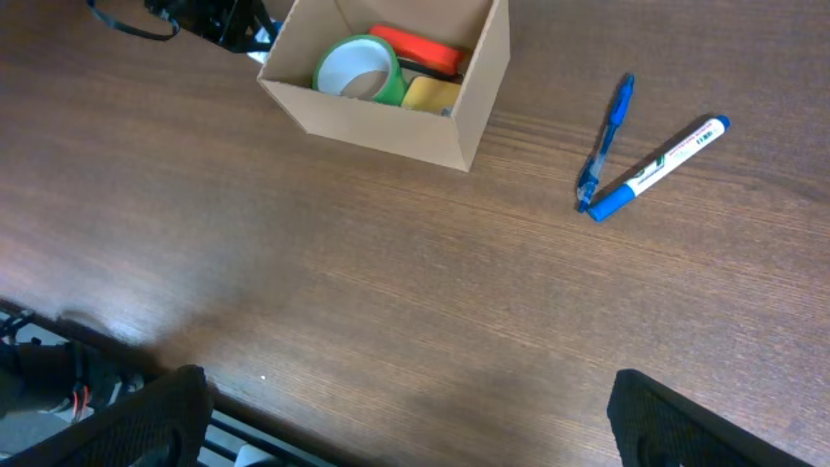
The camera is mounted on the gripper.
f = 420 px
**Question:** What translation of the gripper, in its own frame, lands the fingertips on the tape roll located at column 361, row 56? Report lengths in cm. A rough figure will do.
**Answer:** left by 6 centimeters / up by 6 centimeters / forward by 41 centimeters

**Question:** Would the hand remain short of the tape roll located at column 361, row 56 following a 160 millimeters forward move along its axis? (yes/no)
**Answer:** yes

